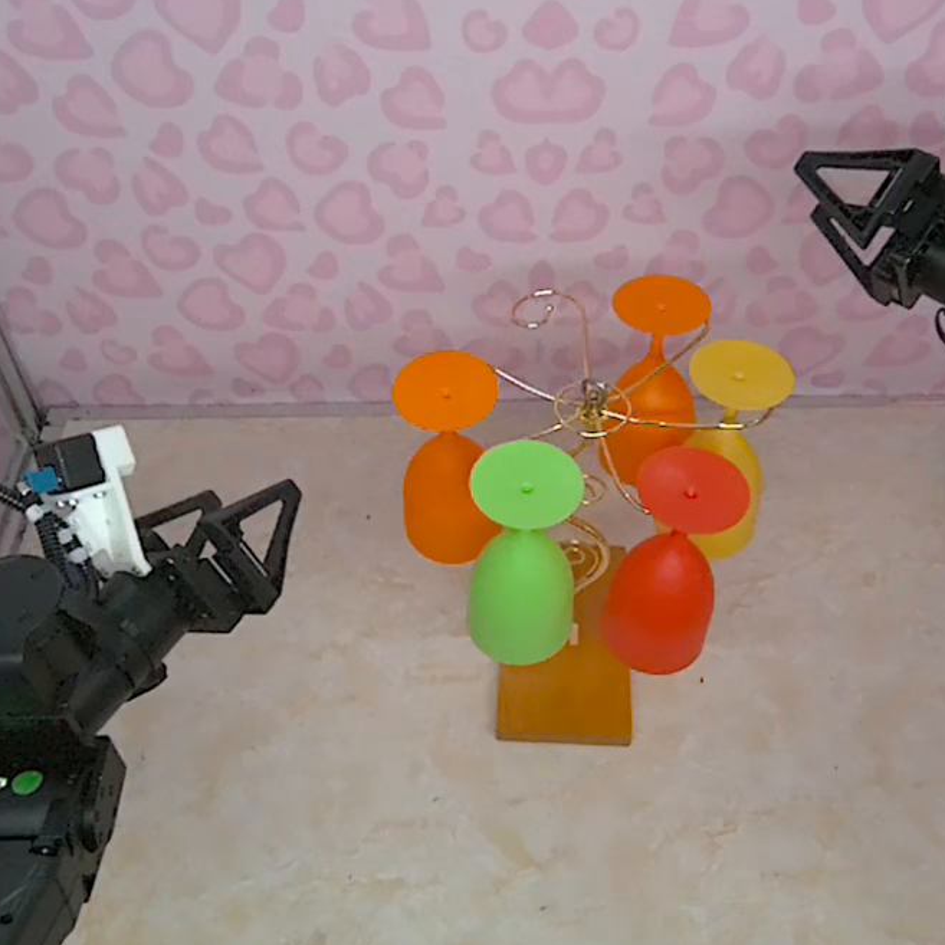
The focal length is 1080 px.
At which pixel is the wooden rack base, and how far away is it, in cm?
(577, 694), 98.6 cm
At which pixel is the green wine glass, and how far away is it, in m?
(522, 573), 0.761 m
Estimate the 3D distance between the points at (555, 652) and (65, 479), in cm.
37.5
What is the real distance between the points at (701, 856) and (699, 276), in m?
0.581
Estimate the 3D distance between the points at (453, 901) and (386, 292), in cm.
61.6
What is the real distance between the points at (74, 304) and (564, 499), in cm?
69.9
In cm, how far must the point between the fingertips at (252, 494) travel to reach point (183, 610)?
10.4
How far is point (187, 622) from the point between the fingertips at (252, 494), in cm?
10.5
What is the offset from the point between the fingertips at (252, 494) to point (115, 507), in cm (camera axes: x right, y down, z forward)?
-6.1, 0.8, -9.1
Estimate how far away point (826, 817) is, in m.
0.924
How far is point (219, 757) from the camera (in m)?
0.957
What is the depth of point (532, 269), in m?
1.130
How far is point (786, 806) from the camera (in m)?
0.930
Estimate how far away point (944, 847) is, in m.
0.907
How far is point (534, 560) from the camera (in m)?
0.764
